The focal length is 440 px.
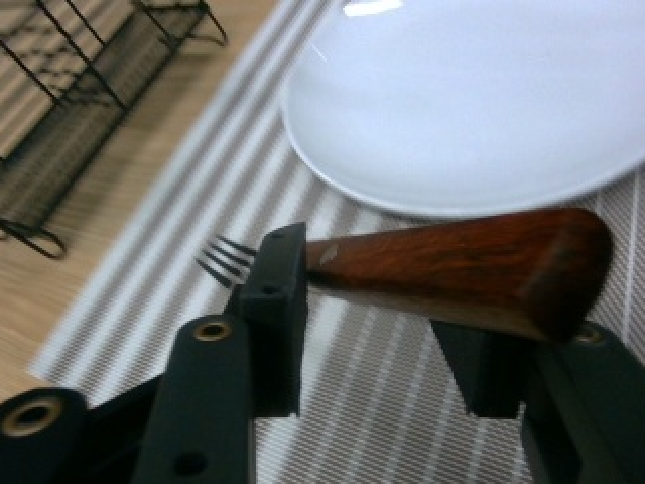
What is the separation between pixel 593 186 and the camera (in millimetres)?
163

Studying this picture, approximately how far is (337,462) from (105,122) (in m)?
0.30

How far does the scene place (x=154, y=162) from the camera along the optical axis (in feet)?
0.94

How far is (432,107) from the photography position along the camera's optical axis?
0.23 meters

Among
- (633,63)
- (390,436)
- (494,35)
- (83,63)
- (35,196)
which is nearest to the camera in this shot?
(390,436)

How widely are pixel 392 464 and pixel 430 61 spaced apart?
21.2cm

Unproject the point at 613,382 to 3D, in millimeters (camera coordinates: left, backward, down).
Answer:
(-41, -60, 20)

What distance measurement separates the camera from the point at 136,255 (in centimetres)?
24.6

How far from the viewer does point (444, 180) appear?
201mm

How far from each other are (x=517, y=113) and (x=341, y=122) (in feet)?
0.30

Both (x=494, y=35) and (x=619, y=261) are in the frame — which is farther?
(x=494, y=35)

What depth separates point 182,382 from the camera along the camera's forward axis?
0.199 feet

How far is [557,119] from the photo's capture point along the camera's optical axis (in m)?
0.20

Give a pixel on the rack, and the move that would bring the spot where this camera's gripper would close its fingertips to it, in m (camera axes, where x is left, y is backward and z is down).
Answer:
(51, 130), offset (0.228, -0.240, -0.097)

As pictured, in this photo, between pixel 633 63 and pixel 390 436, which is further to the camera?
pixel 633 63

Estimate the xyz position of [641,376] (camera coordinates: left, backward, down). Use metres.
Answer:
(-0.046, -0.062, 0.019)

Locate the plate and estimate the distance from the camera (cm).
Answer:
(504,99), 22.0 cm

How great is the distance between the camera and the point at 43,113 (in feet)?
1.20

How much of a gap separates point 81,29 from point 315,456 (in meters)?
0.48
